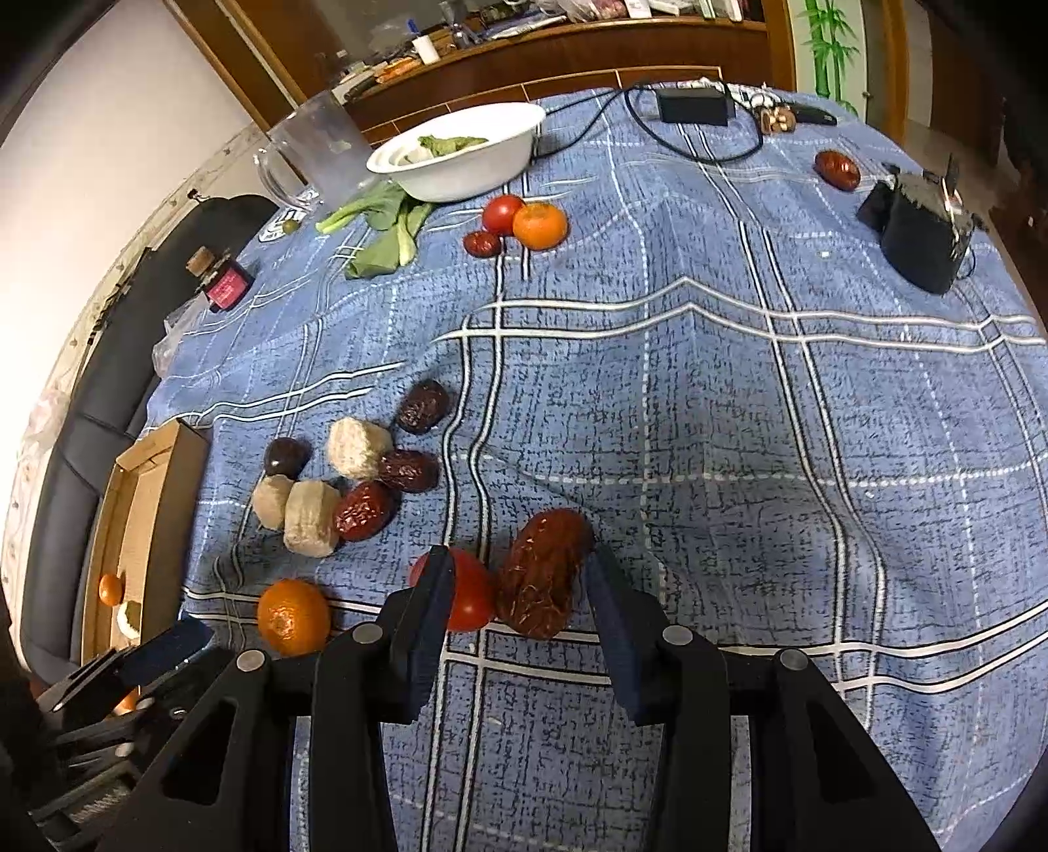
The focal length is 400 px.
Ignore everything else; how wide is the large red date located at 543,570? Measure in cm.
2.4 centimeters
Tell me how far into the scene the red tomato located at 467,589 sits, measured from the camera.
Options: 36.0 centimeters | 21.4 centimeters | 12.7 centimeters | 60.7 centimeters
12.7 centimeters
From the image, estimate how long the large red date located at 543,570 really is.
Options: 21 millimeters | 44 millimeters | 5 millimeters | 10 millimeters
44 millimeters
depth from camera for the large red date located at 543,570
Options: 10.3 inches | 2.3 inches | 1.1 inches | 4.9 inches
4.9 inches
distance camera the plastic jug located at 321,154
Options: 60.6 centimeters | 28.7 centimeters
28.7 centimeters
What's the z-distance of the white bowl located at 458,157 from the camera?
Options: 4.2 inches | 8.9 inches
8.9 inches
